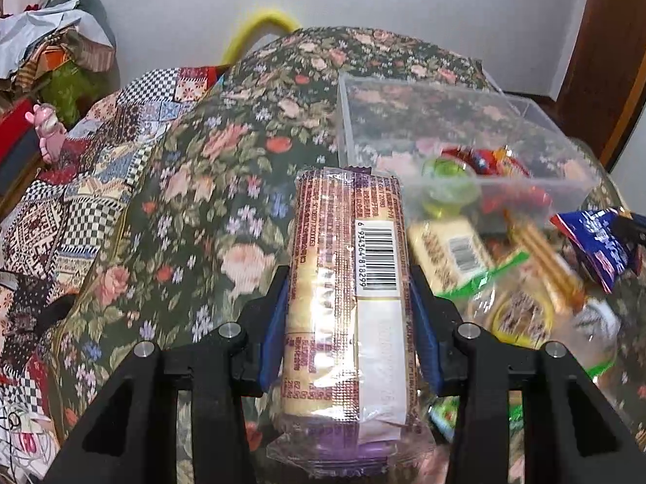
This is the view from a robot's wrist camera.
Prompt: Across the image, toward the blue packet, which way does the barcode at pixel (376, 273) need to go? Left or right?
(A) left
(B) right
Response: (B)

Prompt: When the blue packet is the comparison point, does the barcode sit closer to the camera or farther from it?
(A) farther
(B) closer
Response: (B)

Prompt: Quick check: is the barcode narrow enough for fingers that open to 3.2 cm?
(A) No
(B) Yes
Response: (B)

